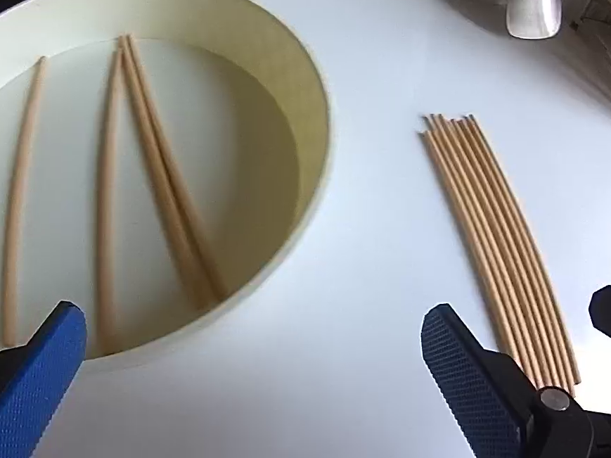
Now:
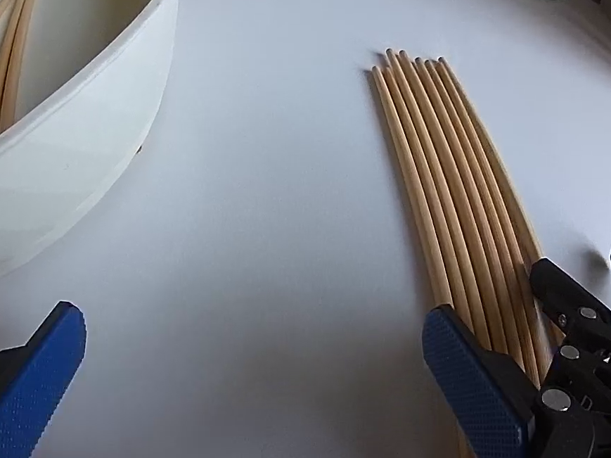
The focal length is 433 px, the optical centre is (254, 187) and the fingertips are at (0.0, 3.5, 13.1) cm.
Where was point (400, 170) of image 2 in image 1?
[457, 218]
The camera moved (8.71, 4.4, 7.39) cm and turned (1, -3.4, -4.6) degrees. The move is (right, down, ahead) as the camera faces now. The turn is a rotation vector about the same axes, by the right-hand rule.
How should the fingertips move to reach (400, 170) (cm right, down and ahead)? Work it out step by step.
Match in image 1: (457, 218)
Lens distortion: too large to triangulate
Depth: about 20.3 cm
Right of the camera: about 7.1 cm
Down from the camera: about -0.8 cm
From the fingertips = (right, down, depth) - fingertips = (7.1, -0.8, 20.3) - (0.0, 3.5, 13.1) = (7.1, -4.3, 7.2) cm
Between the fingers? no
